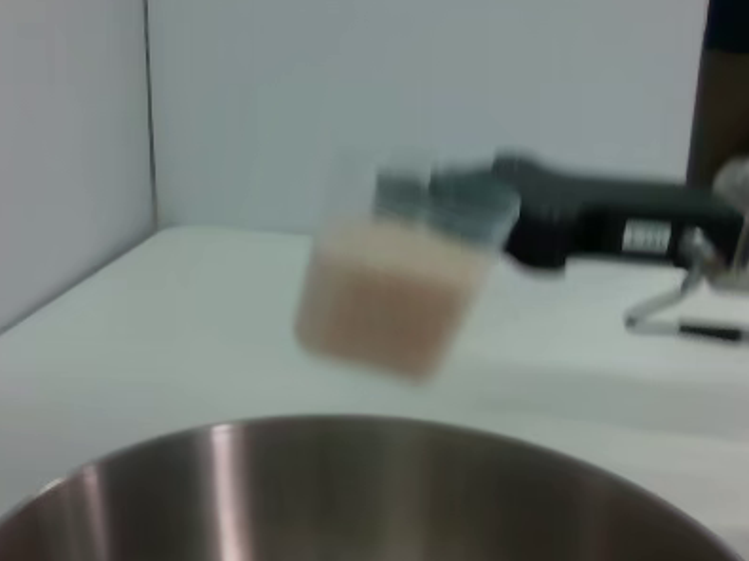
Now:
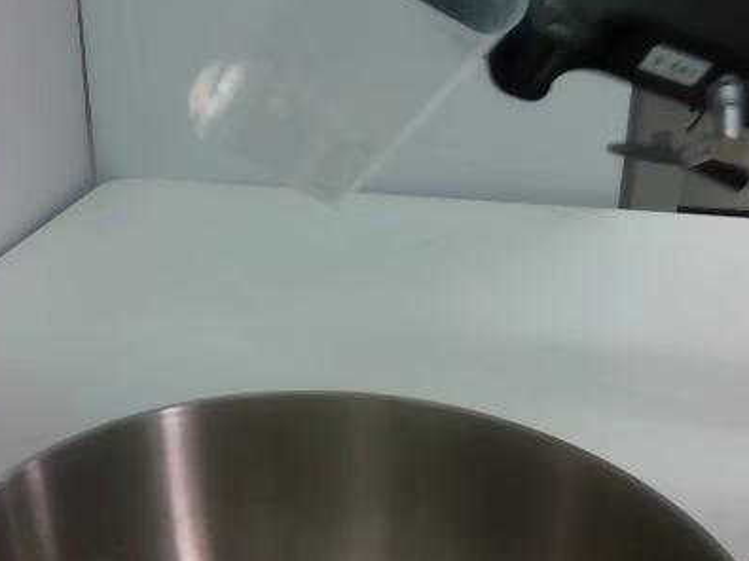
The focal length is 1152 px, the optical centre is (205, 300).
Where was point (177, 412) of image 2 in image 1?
[226, 429]
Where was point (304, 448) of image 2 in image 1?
[347, 469]
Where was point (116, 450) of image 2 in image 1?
[168, 461]
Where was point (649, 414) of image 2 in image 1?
[691, 462]
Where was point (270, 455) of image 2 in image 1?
[314, 475]
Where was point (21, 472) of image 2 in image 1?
[80, 475]
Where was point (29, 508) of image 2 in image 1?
[85, 509]
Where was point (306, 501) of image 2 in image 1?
[347, 520]
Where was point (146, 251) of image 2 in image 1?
[202, 294]
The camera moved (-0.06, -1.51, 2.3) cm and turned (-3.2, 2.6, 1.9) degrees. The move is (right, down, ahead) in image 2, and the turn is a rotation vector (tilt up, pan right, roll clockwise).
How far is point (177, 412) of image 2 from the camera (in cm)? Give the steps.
Match in image 1: (226, 429)
Lens distortion: small
Corrected for the turn = (226, 429) rotated by (3.2, -2.6, -1.9) degrees = (177, 364)
Parallax in y = 364 − 412 = -48 px
Pixels from centre = 364 − 300 = 64 px
Depth = (focal length × move down − pixels from centre × move ahead) ÷ parallax = (1152 × (-1.51) − 64 × 2.3) ÷ (-48) = (-1739.52 − 147.2) ÷ (-48) = -1886.72 ÷ (-48) = 39.3 cm
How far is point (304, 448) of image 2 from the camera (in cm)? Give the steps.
Match in image 1: (347, 469)
Lens distortion: small
Corrected for the turn = (347, 469) rotated by (3.2, -2.6, -1.9) degrees = (298, 399)
Parallax in y = 399 − 448 = -49 px
Pixels from centre = 399 − 300 = 99 px
Depth = (focal length × move down − pixels from centre × move ahead) ÷ parallax = (1152 × (-1.51) − 99 × 2.3) ÷ (-49) = (-1739.52 − 227.7) ÷ (-49) = -1967.22 ÷ (-49) = 40.1 cm
